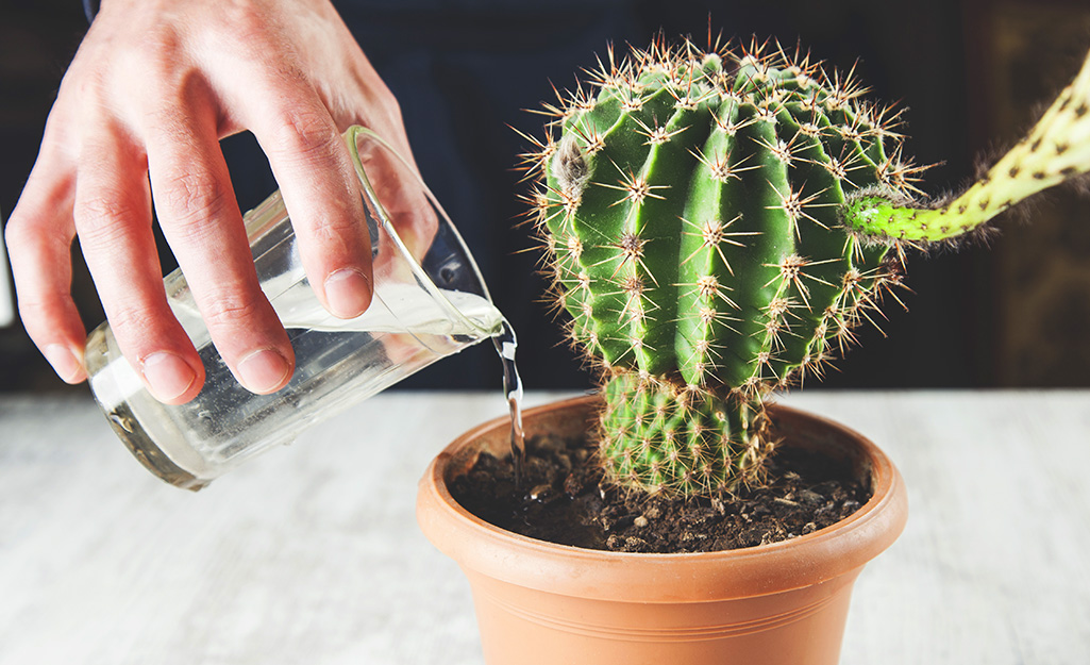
Input: how wide the round cactus body seen at <715, 219> is? A rough figure will do. Reply in plain English.
Output: 100 millimeters wide.
Input: Let me know the length of the pot rim. A rough figure will do. Reply in plain English.
Output: 131 millimeters, roughly.
Input: Length of the pot body seen at <657, 584> (longest side)? A rough figure will do. Reply in plain English.
Output: I'd put the pot body seen at <657, 584> at 133 millimeters.
Input: how far the pot body seen at <657, 584> from the pot rim seen at <661, 569>
A rough figure will do. Reply in plain English.
Output: My estimate is 4 millimeters.
